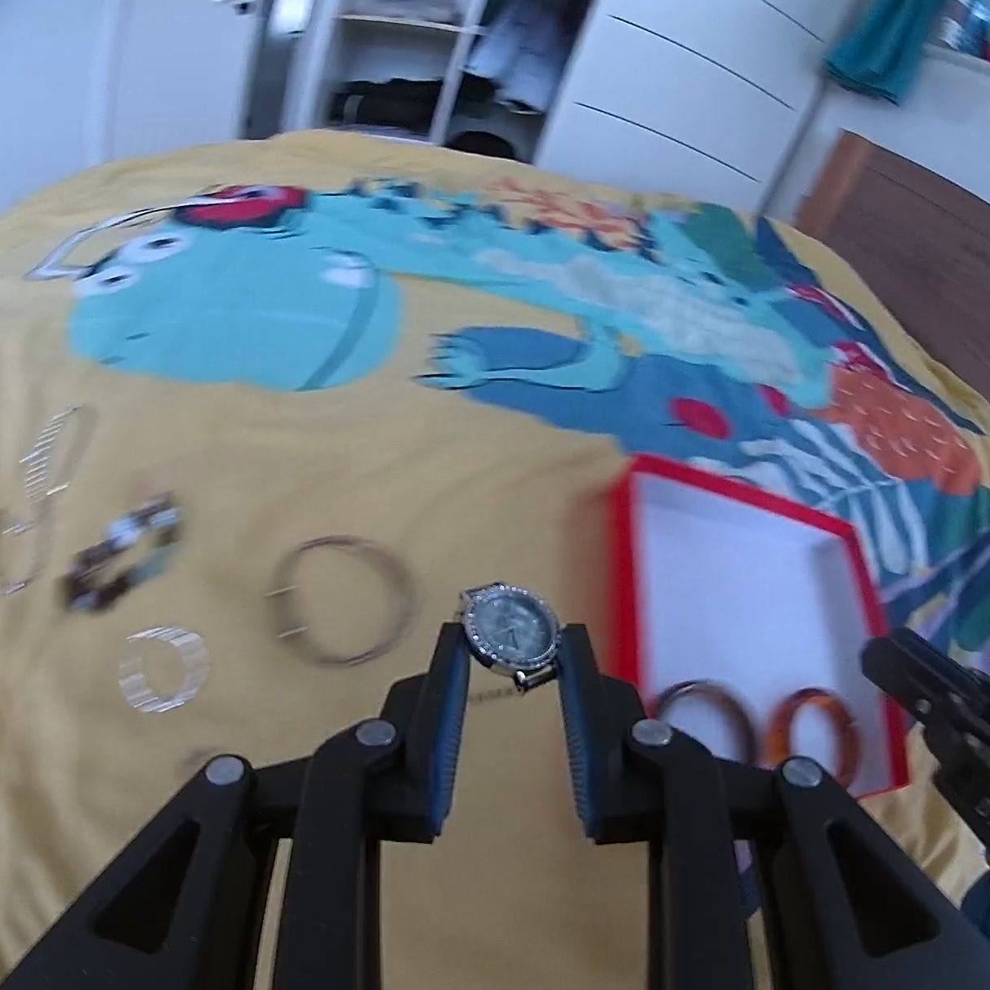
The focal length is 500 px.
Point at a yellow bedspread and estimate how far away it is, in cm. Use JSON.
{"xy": [510, 916], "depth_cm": 15.8}
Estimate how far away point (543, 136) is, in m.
1.10
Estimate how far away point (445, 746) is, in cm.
7.7
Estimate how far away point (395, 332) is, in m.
0.38
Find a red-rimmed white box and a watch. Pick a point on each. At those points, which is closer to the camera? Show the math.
Red-rimmed white box: at (742, 589), depth ≈ 30.9 cm
Watch: at (510, 626), depth ≈ 11.4 cm
Depths: 11.4 < 30.9
Answer: watch
